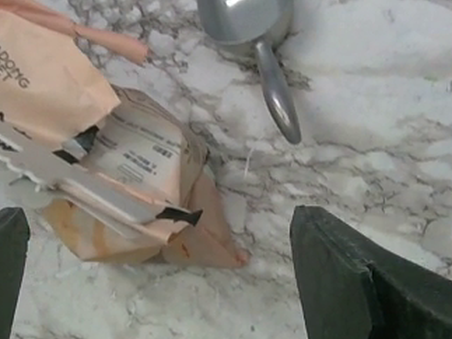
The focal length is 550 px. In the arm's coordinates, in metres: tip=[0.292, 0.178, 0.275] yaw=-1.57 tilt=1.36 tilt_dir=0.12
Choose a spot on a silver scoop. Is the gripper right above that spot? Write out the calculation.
Silver scoop: pixel (245, 2)
Where the gripper would land: (360, 329)
Offset right in the image: about -0.060 m
Offset up in the image: about 0.289 m
Image right, in the arm's axes = (cos(yaw), sin(yaw)) = (cos(-1.57), sin(-1.57)) = (0.001, -1.000)
Image up, in the arm's axes = (-sin(yaw), cos(yaw)) = (1.000, 0.001)
Move = offset right * image right + offset up * image up = -0.060 * (0.001, -1.000) + 0.289 * (1.000, 0.001) = (0.289, 0.060) m
Target = tip + move = (0.292, 0.178) + (0.289, 0.060) = (0.581, 0.238) m
Distance to move = sqrt(0.289^2 + 0.060^2) = 0.295 m
Lined up (within 0.02 m)? 0.295 >= 0.02, so no
